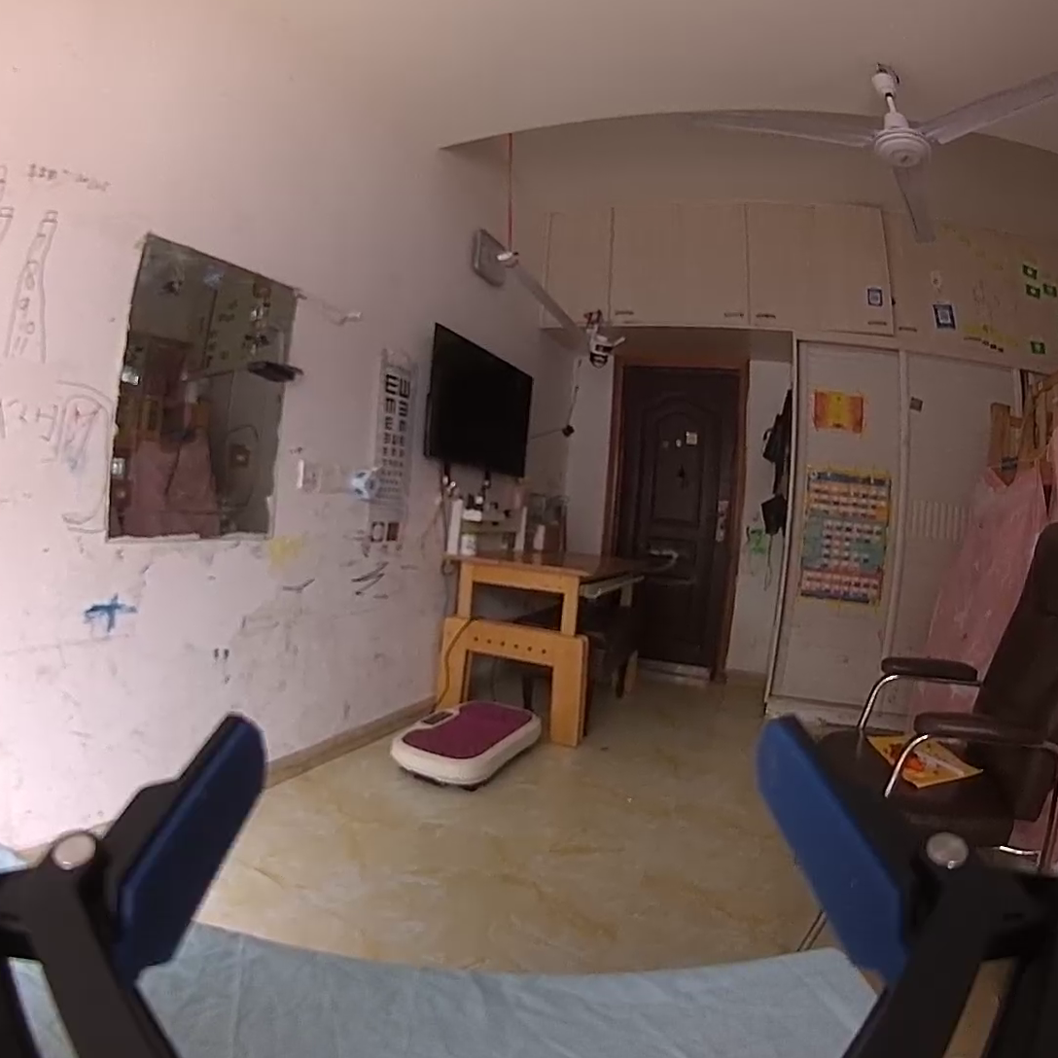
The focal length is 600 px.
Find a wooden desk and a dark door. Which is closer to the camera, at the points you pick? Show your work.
Wooden desk: at (518, 644), depth ~ 243.1 cm
Dark door: at (680, 519), depth ~ 350.5 cm
Comparison: 243.1 < 350.5
Answer: wooden desk
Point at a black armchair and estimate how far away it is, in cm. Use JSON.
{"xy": [1015, 706], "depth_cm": 94.5}
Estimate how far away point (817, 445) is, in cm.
271.7
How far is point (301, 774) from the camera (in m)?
1.840
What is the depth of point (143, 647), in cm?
129.0
